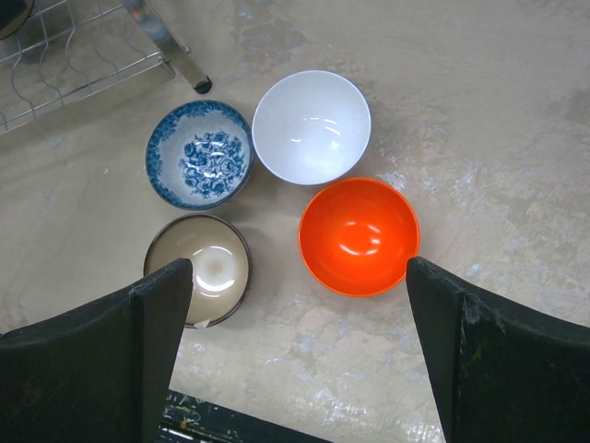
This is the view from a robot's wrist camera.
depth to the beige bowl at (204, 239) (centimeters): 39
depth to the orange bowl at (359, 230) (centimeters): 38
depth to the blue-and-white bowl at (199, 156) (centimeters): 42
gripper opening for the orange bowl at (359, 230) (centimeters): 11
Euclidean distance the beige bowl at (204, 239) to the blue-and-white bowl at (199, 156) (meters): 0.10
